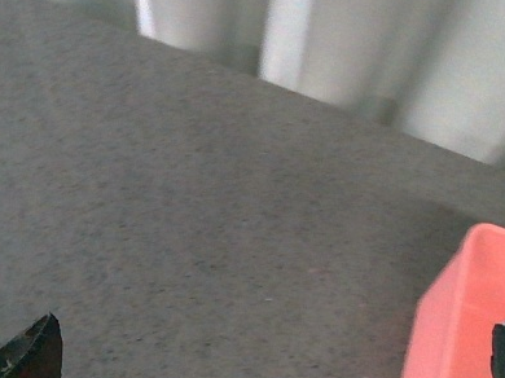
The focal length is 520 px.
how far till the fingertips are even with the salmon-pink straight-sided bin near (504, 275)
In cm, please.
22 centimeters

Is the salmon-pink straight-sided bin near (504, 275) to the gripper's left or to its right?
right

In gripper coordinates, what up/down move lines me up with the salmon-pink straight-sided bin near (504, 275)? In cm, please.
down 15 centimeters

